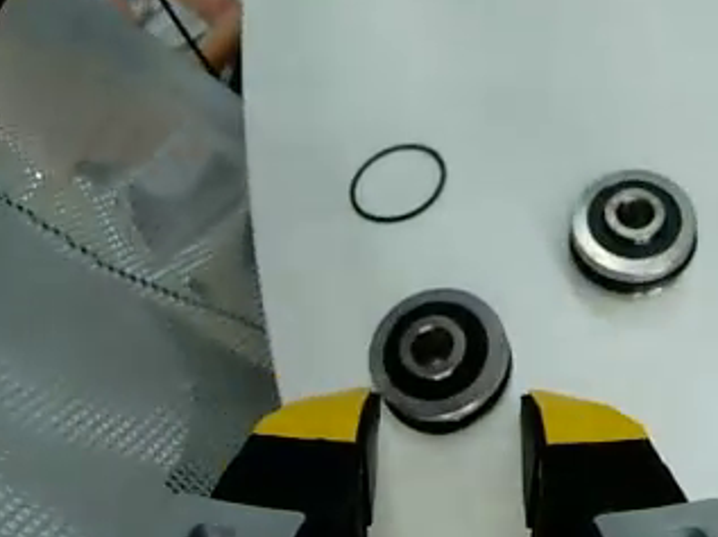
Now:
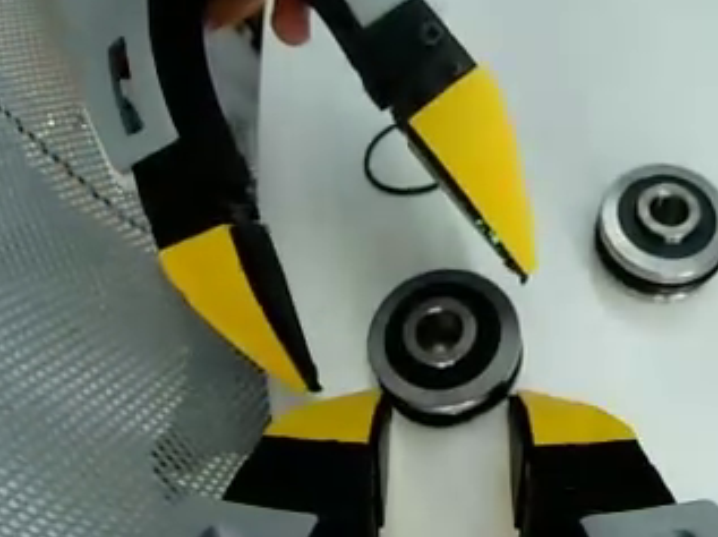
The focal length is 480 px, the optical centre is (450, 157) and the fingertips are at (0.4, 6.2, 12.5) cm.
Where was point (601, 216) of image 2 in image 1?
[572, 224]
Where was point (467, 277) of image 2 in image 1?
[455, 295]
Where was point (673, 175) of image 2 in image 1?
[638, 180]
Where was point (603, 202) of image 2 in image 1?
[574, 211]
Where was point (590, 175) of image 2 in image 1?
[560, 185]
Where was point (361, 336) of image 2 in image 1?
[362, 358]
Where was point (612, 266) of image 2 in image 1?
[585, 270]
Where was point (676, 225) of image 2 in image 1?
[642, 227]
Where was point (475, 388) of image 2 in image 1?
[470, 395]
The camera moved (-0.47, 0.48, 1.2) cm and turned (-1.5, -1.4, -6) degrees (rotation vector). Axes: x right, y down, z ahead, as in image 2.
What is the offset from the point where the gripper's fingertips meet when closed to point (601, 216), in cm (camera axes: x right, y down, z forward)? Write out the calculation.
Match in image 1: (572, 224)
Lens distortion: too large to triangulate
Estimated depth ≈ 13.6 cm
Right of the camera ≈ 4.5 cm
Down from the camera ≈ 1.7 cm
Offset = (right, down, depth) − fingertips = (4.5, 1.7, 13.6) − (0.4, 6.2, 12.5) = (4.1, -4.5, 1.1) cm
Between the fingers? no
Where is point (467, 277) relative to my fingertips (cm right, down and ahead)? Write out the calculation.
Match in image 1: (455, 295)
Lens distortion: too large to triangulate
Estimated depth ≈ 13.1 cm
Right of the camera = (x − centre x) × depth / focal length = (467 − 450) × 13.1 / 480 = 0.5 cm
Down from the camera = (y − centre y) × depth / focal length = (277 − 157) × 13.1 / 480 = 3.3 cm
Offset = (right, down, depth) − fingertips = (0.5, 3.3, 13.1) − (0.4, 6.2, 12.5) = (0.1, -2.9, 0.6) cm
Between the fingers? no
